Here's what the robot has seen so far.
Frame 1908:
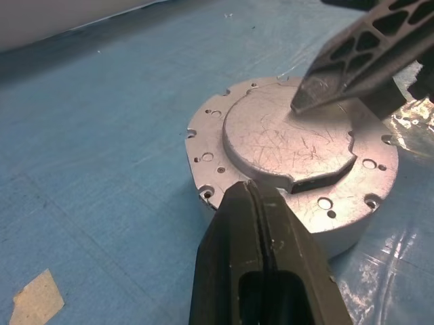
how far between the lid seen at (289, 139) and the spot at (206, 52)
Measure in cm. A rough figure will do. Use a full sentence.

distance from the lid seen at (289, 139) to the spot at (206, 52) is roughly 24 cm

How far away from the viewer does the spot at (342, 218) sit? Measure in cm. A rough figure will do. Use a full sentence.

From the viewpoint of this photo, the spot at (342, 218) is 9 cm away.

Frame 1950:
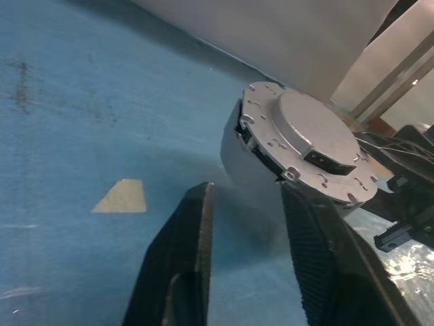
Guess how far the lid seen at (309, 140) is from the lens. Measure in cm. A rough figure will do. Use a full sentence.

The range from the camera to the lid seen at (309, 140) is 14 cm.

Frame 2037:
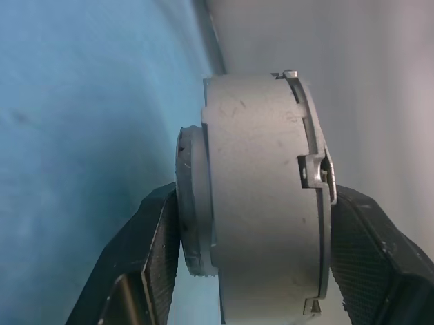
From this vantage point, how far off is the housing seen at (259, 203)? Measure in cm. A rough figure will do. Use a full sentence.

Relative to the camera, the housing seen at (259, 203) sits at a depth of 7 cm.

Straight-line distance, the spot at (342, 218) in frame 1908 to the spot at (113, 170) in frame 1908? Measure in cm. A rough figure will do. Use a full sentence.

A string stretched from the spot at (342, 218) in frame 1908 to the spot at (113, 170) in frame 1908 would measure 14 cm.

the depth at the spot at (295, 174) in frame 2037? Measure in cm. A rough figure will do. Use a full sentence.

The image puts the spot at (295, 174) in frame 2037 at a depth of 7 cm.

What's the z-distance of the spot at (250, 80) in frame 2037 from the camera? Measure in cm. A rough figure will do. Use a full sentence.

The distance between the lens and the spot at (250, 80) in frame 2037 is 9 cm.

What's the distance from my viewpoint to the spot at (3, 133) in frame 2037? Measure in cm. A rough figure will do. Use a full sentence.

The camera is separated from the spot at (3, 133) in frame 2037 by 9 cm.

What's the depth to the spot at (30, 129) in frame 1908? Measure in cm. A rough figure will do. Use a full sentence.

The spot at (30, 129) in frame 1908 has a depth from the camera of 23 cm.

